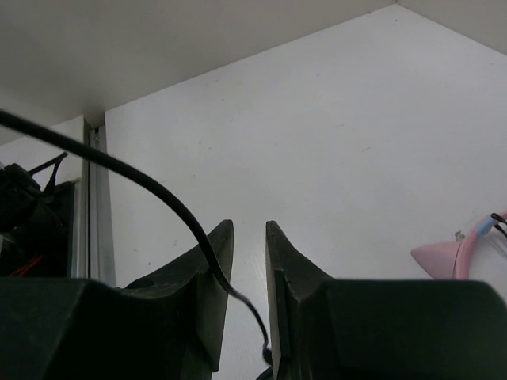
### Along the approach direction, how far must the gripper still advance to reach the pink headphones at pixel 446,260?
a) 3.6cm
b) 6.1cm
b

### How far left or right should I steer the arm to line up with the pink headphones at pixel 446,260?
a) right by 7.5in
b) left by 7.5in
a

